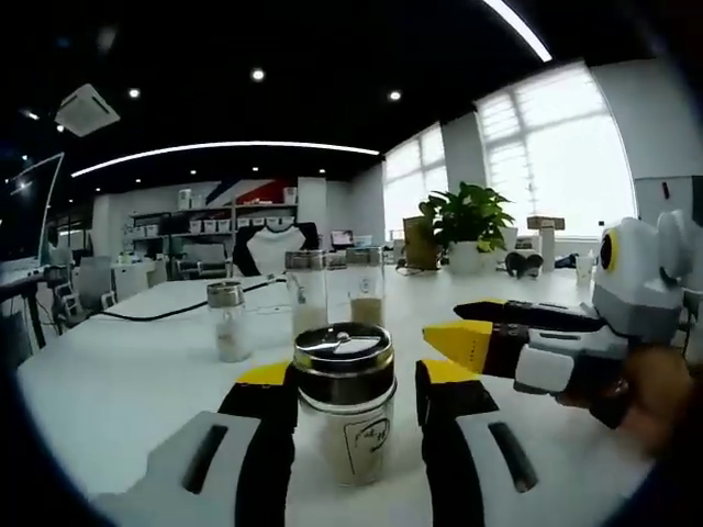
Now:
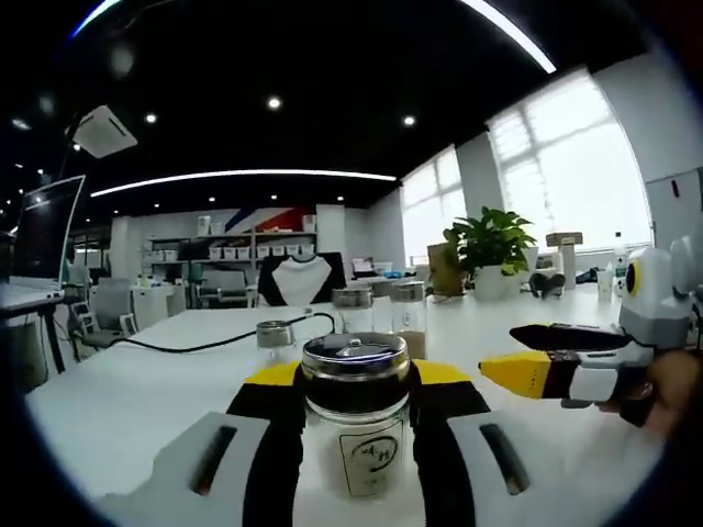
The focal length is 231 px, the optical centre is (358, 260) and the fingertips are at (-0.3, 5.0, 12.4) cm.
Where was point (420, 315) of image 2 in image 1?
[378, 281]
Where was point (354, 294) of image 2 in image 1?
[306, 255]
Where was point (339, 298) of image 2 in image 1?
[292, 259]
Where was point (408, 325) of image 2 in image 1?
[366, 292]
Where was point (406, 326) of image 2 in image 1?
[365, 293]
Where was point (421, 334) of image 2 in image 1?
[378, 301]
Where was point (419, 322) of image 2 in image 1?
[377, 288]
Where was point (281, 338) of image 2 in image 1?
[231, 298]
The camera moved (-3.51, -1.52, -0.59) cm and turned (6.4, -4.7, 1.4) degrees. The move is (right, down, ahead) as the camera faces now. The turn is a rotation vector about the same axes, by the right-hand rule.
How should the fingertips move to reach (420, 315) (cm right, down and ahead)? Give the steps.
Match in image 1: (378, 281)
Lens distortion: too large to triangulate
Depth ≈ 31.9 cm
Right of the camera ≈ 8.8 cm
Down from the camera ≈ 7.9 cm
From the fingertips = (right, down, depth) − fingertips = (8.8, 7.9, 31.9) − (-0.3, 5.0, 12.4) = (9.1, 2.9, 19.5) cm
Between the fingers? no
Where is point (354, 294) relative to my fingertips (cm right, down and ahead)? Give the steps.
Match in image 1: (306, 255)
Lens distortion: small
Corrected for the turn = (306, 255) rotated by (-6.4, 4.7, -1.4) degrees = (326, 282)
Disparity in x = 326 − 354 = -28 px
Pixels from centre = 326 − 358 = -32 px
Depth = (focal length × move right − pixels from centre × move ahead) / disparity = (231 × (-3.51) − (-32) × (-0.59)) / (-28) = (-810.81 − 18.88) / (-28) = -829.69 / (-28) = 29.6 cm
Right of the camera = (x − centre x) × depth / focal length = (354 − 358) × 29.6 / 231 = -0.5 cm
Down from the camera = (y − centre y) × depth / focal length = (294 − 260) × 29.6 / 231 = 4.4 cm
From the fingertips = (right, down, depth) − fingertips = (-0.5, 4.4, 29.6) − (-0.3, 5.0, 12.4) = (-0.2, -0.6, 17.2) cm
Between the fingers? no
